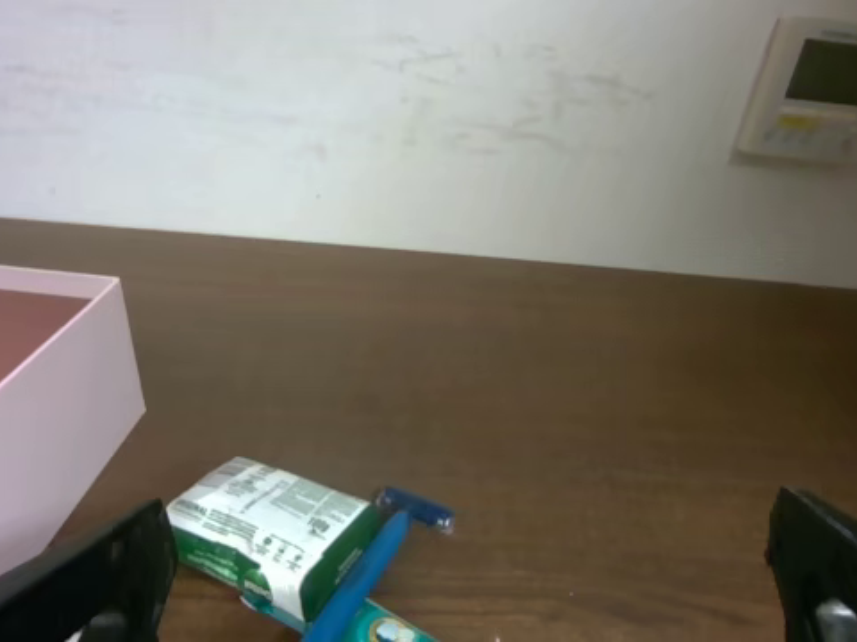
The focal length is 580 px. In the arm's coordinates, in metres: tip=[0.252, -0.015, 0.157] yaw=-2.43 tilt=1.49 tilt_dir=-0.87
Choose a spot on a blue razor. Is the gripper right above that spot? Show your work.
Blue razor: pixel (381, 548)
Where the gripper would land: below the picture
Offset right in the picture ≈ -0.017 m
Offset up in the picture ≈ 0.111 m
Picture right, in the arm's axes = (cos(yaw), sin(yaw)) = (cos(-2.43), sin(-2.43)) = (-0.757, -0.653)
Picture up, in the arm's axes = (-sin(yaw), cos(yaw)) = (0.653, -0.757)
Move = offset right * picture right + offset up * picture up = -0.017 * (-0.757, -0.653) + 0.111 * (0.653, -0.757) = (0.085, -0.073) m
Target = tip + move = (0.252, -0.015) + (0.085, -0.073) = (0.337, -0.088) m
Length of the move = sqrt(0.085^2 + (-0.073)^2) = 0.112 m
Lined up (within 0.02 m)? 0.112 >= 0.02, so no
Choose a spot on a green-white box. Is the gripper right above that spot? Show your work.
Green-white box: pixel (270, 525)
Where the gripper would land: below the picture
Offset right in the picture ≈ -0.066 m
Offset up in the picture ≈ 0.109 m
Picture right, in the arm's axes = (cos(yaw), sin(yaw)) = (cos(-2.43), sin(-2.43)) = (-0.757, -0.653)
Picture up, in the arm's axes = (-sin(yaw), cos(yaw)) = (0.653, -0.757)
Move = offset right * picture right + offset up * picture up = -0.066 * (-0.757, -0.653) + 0.109 * (0.653, -0.757) = (0.121, -0.039) m
Target = tip + move = (0.252, -0.015) + (0.121, -0.039) = (0.373, -0.054) m
Length of the move = sqrt(0.121^2 + (-0.039)^2) = 0.127 m
Lined up (within 0.02 m)? 0.127 >= 0.02, so no
